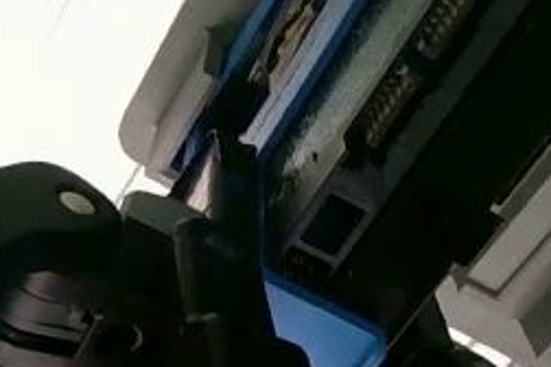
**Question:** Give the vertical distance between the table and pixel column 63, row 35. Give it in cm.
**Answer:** Roughly 0.0 cm.

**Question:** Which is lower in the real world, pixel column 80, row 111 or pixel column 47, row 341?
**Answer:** Pixel column 80, row 111.

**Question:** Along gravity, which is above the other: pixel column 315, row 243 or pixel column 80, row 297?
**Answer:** Pixel column 80, row 297.

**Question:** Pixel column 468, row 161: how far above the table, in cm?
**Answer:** Roughly 14.9 cm.

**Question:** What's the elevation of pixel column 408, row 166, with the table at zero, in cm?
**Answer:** Roughly 14.8 cm.

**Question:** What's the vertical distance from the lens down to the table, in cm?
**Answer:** Roughly 26.0 cm.

